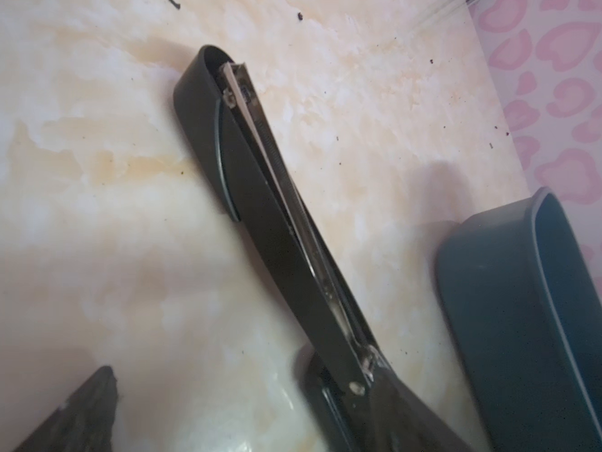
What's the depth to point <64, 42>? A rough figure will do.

Roughly 4 inches from the viewpoint.

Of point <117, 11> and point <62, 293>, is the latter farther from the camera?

no

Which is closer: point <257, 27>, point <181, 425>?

Point <181, 425>, it seems.

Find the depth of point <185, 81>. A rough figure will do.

Depth: 5 inches.

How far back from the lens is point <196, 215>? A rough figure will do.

Point <196, 215> sits about 5 inches away.

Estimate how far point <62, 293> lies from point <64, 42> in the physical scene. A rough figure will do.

About 3 inches.

